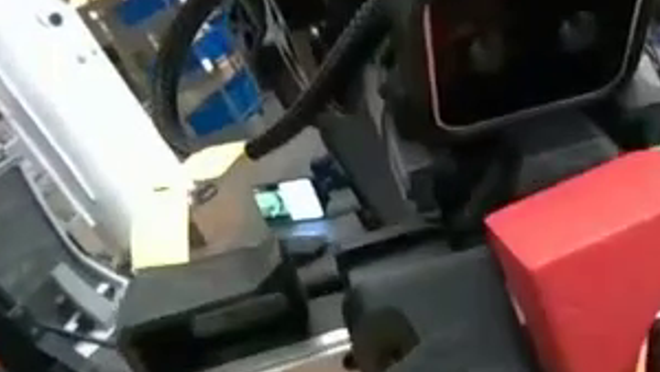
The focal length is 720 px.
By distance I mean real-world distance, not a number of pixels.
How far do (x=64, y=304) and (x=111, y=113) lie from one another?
2119 mm

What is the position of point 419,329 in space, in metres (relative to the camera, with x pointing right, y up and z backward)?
(0.016, -0.026, -0.126)

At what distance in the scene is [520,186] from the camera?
0.487 ft

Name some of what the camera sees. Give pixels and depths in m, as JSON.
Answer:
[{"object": "red block", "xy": [612, 311], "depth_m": 0.100}]

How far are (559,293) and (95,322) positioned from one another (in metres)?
2.596

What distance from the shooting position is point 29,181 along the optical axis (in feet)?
8.634

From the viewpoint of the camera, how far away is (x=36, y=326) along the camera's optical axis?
26.29 inches

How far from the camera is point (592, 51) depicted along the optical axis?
0.142m

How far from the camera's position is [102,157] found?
4476 mm

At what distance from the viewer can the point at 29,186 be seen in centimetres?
262.4

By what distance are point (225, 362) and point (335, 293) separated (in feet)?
0.090

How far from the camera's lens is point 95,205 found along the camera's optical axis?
4.617m

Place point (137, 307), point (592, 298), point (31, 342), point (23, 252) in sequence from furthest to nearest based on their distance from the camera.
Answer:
point (23, 252) → point (31, 342) → point (137, 307) → point (592, 298)

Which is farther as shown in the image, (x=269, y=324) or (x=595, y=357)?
(x=269, y=324)

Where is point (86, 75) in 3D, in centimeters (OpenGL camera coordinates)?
(-133.8, 61.3, -446.4)

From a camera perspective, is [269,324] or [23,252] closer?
[269,324]

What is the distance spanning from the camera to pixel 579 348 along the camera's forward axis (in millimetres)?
101

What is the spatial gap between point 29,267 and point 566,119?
256.9cm
